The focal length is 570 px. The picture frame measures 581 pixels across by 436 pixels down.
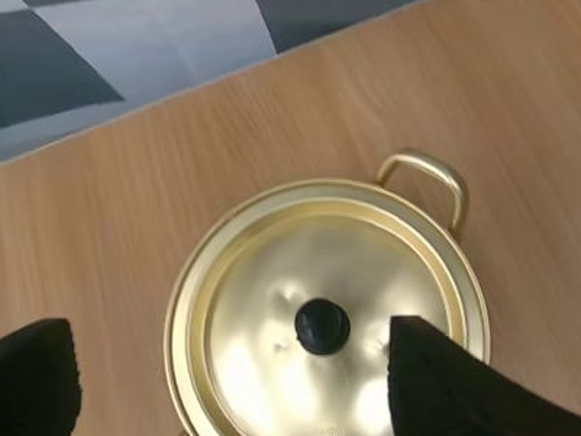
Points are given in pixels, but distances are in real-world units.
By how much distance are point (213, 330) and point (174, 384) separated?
0.115ft

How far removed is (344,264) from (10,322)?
0.859ft

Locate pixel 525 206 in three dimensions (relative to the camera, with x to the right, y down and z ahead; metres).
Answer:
(0.154, -0.008, 0.369)

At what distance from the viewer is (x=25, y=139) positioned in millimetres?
556

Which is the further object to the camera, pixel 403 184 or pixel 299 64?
pixel 299 64

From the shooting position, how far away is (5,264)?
43.3cm

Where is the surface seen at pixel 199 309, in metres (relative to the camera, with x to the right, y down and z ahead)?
(-0.051, 0.051, 0.321)

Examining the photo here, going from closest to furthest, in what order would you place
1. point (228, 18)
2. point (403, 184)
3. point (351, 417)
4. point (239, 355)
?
point (351, 417) → point (239, 355) → point (403, 184) → point (228, 18)

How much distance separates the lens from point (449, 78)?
1.339 ft

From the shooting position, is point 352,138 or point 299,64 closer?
point 352,138

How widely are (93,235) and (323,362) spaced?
220mm

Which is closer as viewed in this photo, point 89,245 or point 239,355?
point 239,355

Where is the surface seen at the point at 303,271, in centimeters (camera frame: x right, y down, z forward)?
(0.7, 3.0, 31.7)

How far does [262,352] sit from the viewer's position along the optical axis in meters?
0.305

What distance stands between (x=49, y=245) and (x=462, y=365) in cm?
40.0

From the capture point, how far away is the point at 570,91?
1.271ft

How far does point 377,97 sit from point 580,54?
0.481 ft

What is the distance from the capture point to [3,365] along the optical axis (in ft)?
0.299

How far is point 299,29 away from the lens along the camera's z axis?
43.2cm

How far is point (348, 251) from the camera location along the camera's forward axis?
0.317 metres

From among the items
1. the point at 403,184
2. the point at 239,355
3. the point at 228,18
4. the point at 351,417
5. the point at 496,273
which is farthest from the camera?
the point at 228,18

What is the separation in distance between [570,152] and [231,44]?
0.865 feet

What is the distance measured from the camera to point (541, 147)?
379mm
